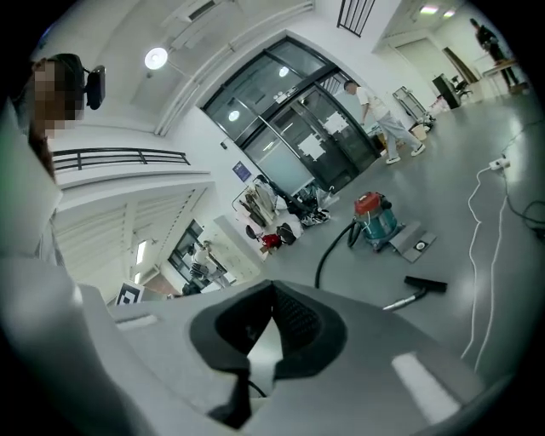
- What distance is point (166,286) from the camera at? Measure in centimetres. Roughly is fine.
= 484
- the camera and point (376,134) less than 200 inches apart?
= yes
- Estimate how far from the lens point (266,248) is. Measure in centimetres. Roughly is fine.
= 305
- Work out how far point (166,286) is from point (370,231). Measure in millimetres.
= 8022
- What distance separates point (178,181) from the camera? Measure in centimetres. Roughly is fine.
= 214
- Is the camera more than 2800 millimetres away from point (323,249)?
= no
